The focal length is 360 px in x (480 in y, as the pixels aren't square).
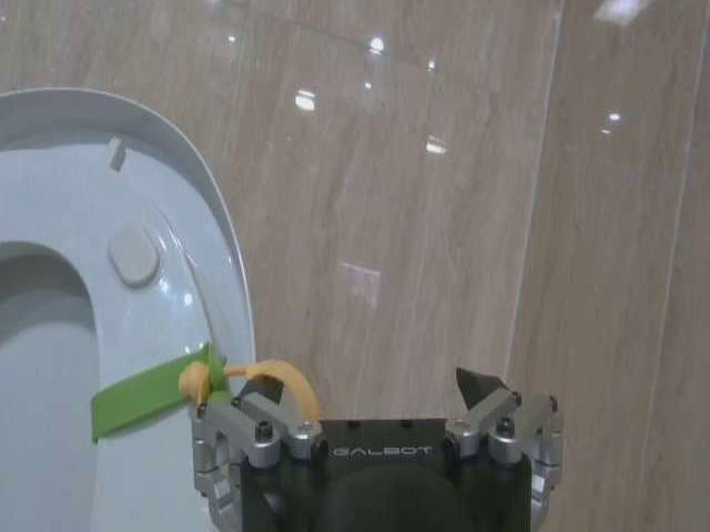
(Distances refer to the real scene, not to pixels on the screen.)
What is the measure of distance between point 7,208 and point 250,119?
339mm

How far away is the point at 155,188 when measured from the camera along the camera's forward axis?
27.1 centimetres

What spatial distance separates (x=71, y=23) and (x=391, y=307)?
570 millimetres

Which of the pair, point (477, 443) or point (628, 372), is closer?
point (477, 443)

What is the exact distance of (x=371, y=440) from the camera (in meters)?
0.13

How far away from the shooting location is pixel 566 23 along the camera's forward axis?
54.9cm

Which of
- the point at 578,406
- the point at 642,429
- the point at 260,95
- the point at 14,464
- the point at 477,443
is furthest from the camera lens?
the point at 260,95

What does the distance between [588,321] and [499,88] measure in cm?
30.4

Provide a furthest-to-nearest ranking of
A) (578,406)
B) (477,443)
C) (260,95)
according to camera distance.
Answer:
(260,95) → (578,406) → (477,443)

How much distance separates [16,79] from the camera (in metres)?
0.53

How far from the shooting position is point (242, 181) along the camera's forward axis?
0.54 metres

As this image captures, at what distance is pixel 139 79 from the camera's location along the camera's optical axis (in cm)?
53.1

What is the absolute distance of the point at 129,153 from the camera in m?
0.28

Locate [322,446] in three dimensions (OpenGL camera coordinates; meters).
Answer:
(-0.012, -0.046, -0.126)

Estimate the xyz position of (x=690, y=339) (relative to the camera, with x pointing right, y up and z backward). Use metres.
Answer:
(0.266, -0.041, -0.283)

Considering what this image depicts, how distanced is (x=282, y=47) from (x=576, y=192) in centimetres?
44.0

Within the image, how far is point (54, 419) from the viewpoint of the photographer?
0.822 feet

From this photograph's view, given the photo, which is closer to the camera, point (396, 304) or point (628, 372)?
point (628, 372)

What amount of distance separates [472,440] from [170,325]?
0.19 metres

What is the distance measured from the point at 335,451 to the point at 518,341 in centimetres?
48.6

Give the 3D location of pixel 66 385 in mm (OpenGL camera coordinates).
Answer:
(-208, -61, -253)

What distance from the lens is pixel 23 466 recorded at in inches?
9.69

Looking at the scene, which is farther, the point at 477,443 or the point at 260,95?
the point at 260,95
